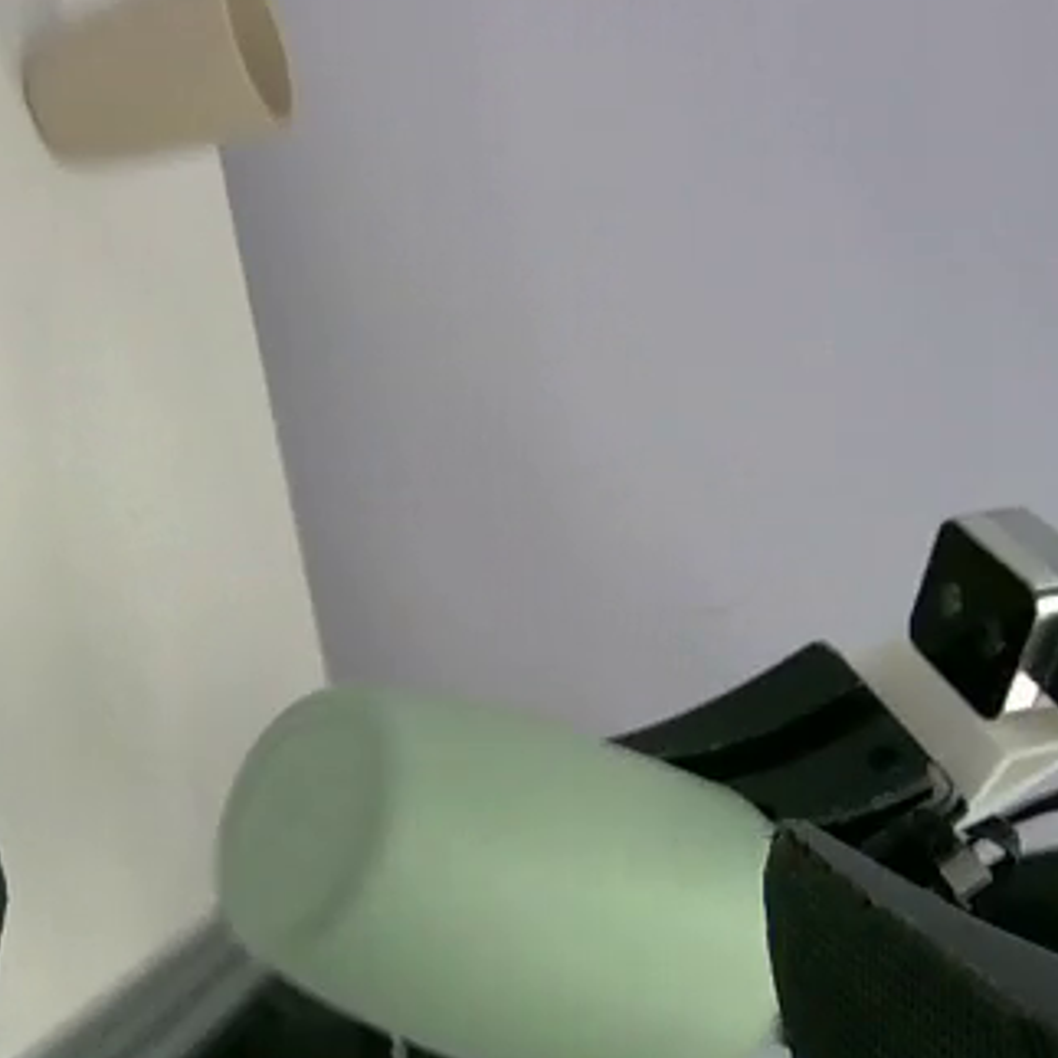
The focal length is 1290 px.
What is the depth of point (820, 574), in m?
0.802
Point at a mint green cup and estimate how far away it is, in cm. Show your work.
Location: (499, 886)
Opposite edges: (450, 1057), (565, 730)
Size in the image = √((565 - 450)² + (1057 - 730)²) = 347 px
Real size ≈ 7.0 cm
Distance from the camera = focal length · real size / size in the image = 1290 · 7.0 / 347 = 26.0 cm
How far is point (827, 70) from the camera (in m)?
0.757
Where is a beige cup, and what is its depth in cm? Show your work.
Location: (171, 67)
Opposite edges: (31, 110), (276, 28)
Size in the image = √((276 - 31)² + (110 - 28)²) = 258 px
Real size ≈ 12.0 cm
Distance from the camera = focal length · real size / size in the image = 1290 · 12.0 / 258 = 60.0 cm
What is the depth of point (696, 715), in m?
0.336
